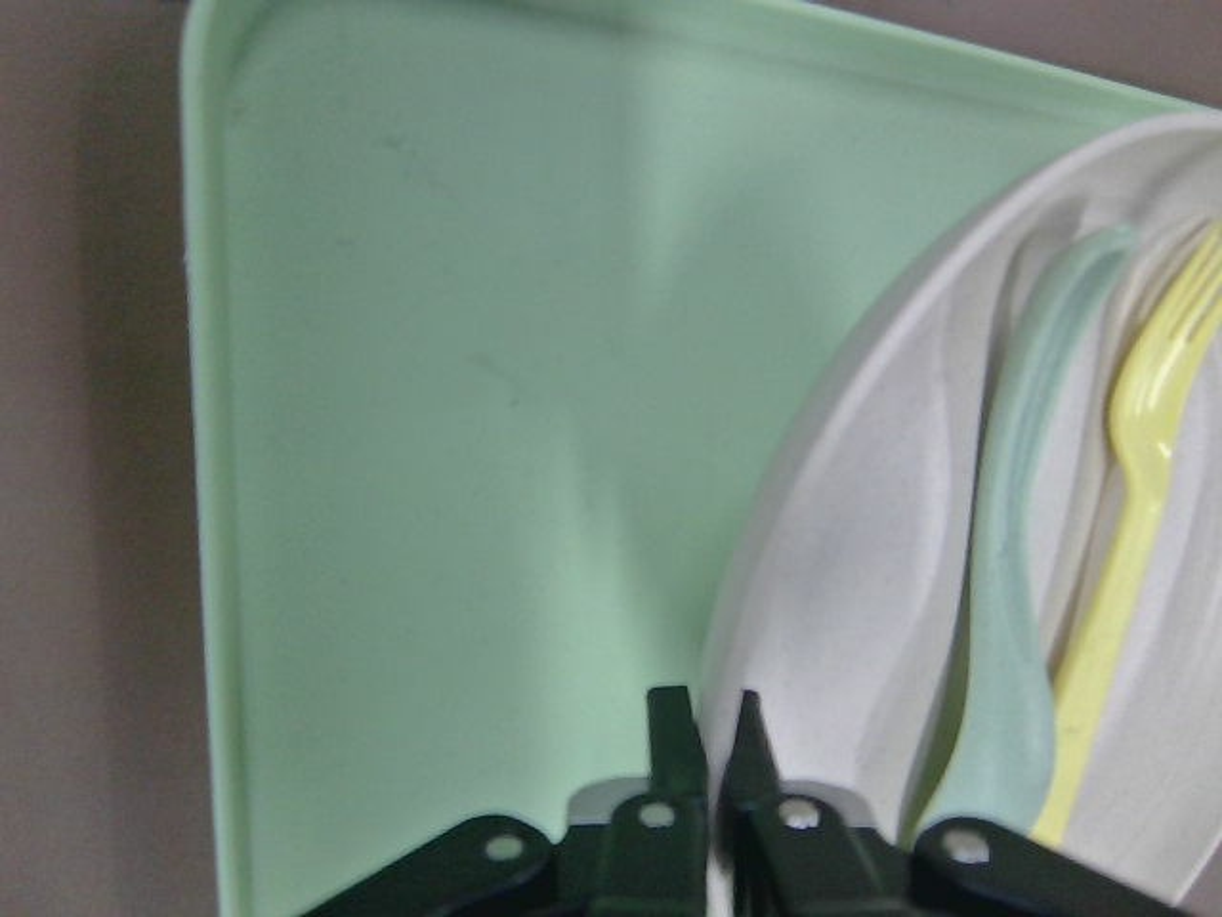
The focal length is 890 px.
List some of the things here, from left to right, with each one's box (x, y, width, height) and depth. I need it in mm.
green tray: [183, 0, 995, 917], 211 mm
light blue plastic spoon: [918, 225, 218, 608], 204 mm
yellow plastic fork: [1033, 222, 189, 624], 208 mm

